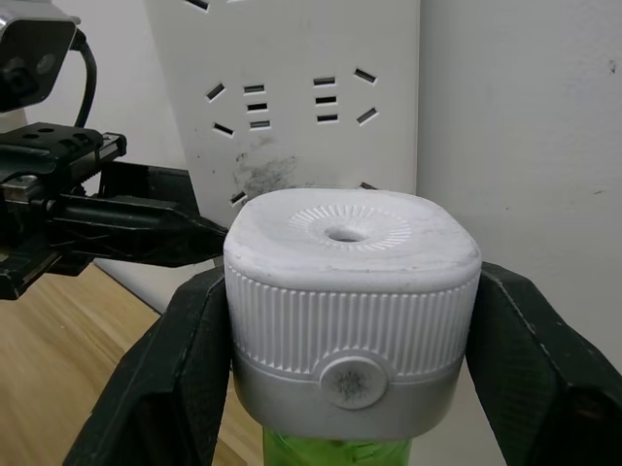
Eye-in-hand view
depth to the surface at x=379, y=176 (centimeters): 14
the white mosquito repellent heater at pixel x=349, y=263 range from camera (centimeters): 7
the surface at x=99, y=252 minus the surface at x=363, y=204 depth (centimeters): 4
sensor-to-surface at x=20, y=223 distance (centimeters): 14
